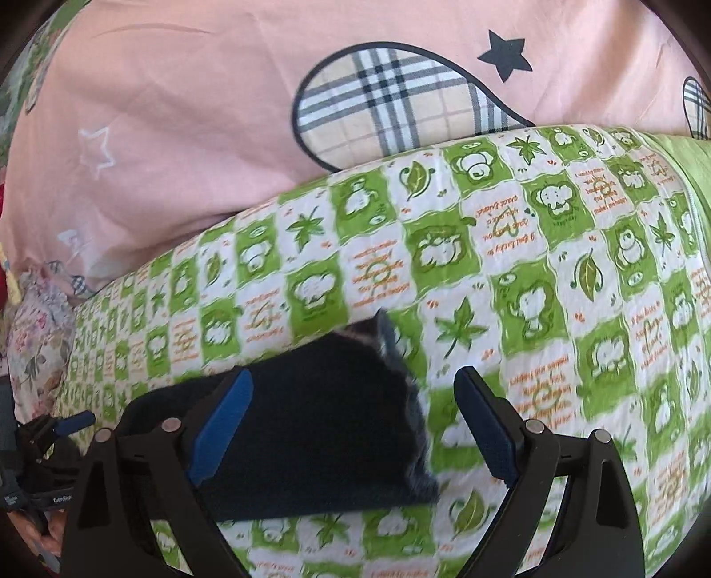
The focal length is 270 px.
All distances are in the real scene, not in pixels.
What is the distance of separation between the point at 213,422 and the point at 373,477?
0.08 metres

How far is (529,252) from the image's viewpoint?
4.94 inches

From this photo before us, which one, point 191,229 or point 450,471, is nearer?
point 450,471

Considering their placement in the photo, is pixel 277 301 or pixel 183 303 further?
pixel 183 303

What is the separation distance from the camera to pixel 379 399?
12.8 centimetres

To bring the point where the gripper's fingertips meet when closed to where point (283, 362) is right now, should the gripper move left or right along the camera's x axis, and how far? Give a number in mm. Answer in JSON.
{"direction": "left", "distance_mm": 42}

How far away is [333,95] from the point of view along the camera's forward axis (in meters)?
0.16

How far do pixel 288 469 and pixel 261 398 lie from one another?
46 millimetres

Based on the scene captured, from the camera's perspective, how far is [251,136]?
17.8 centimetres

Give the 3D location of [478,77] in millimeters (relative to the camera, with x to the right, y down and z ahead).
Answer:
(94, -161, 139)

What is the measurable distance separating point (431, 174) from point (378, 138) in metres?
0.06

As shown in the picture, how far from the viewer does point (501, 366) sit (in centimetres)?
11.6

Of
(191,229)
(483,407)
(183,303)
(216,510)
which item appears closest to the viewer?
(483,407)

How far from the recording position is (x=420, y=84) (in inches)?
5.97

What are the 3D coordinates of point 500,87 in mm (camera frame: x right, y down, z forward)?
(113, -158, 142)

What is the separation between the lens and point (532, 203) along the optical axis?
0.426 ft

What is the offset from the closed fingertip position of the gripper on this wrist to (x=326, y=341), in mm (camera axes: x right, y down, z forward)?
(-15, -10, 20)

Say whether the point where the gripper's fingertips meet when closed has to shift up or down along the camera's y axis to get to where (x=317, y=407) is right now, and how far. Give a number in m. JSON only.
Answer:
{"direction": "down", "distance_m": 0.025}

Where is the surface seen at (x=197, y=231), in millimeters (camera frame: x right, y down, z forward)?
(-145, -58, 221)

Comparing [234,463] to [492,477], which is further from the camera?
[234,463]

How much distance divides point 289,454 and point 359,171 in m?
0.18

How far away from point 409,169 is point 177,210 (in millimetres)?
203

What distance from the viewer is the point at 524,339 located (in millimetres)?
115

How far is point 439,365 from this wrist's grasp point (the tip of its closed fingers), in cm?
4.2

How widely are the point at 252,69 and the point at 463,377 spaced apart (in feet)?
0.74

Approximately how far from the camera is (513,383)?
0.11m

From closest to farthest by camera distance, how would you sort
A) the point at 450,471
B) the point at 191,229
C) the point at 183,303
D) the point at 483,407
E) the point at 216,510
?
the point at 483,407, the point at 450,471, the point at 216,510, the point at 183,303, the point at 191,229
